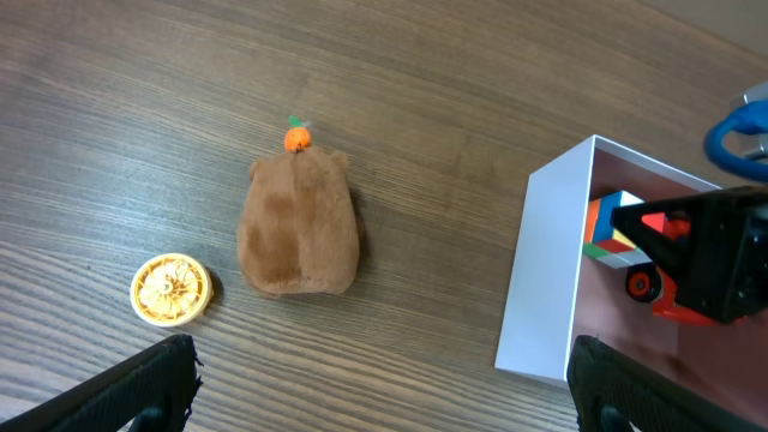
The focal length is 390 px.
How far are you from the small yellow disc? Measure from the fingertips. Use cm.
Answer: 23.0cm
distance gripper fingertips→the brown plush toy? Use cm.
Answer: 16.6cm
